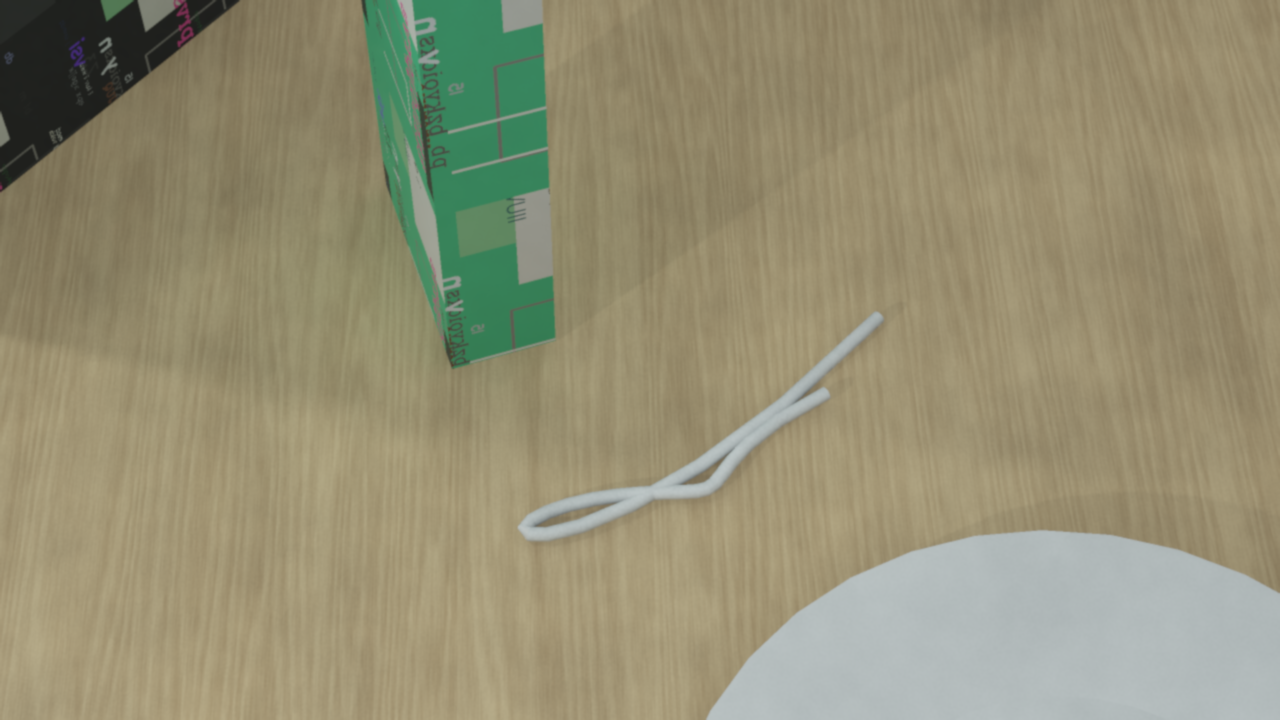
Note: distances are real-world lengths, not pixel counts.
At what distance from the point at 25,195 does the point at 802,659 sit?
32.8cm

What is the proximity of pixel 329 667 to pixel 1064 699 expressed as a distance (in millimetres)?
226

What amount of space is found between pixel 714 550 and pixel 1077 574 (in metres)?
0.114

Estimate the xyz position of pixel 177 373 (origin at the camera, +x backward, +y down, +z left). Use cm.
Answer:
(-75.7, 0.5, 15.5)

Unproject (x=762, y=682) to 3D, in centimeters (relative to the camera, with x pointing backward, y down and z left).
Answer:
(-67.8, 9.7, -3.7)

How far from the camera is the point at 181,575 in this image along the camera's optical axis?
713mm

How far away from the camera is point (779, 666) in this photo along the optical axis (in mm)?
681

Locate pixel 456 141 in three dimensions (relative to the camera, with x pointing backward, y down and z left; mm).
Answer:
(-664, -64, 54)

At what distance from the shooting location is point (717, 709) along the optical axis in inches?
26.45

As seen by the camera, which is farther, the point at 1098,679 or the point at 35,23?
the point at 35,23

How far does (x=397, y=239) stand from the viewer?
2.590ft

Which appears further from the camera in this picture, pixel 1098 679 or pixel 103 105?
pixel 103 105

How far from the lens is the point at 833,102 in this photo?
827 mm

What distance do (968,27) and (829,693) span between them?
29.0 cm

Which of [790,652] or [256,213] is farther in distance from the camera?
[256,213]

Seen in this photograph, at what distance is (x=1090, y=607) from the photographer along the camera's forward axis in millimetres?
696

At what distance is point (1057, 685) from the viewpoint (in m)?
0.688

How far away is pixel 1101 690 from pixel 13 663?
334mm

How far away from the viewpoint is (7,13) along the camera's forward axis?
751 millimetres

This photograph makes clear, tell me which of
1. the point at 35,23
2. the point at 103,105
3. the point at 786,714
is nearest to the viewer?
the point at 786,714

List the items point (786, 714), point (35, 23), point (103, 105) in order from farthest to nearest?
1. point (103, 105)
2. point (35, 23)
3. point (786, 714)

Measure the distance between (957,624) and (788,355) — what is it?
0.118 meters

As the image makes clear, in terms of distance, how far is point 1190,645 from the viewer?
2.262 feet
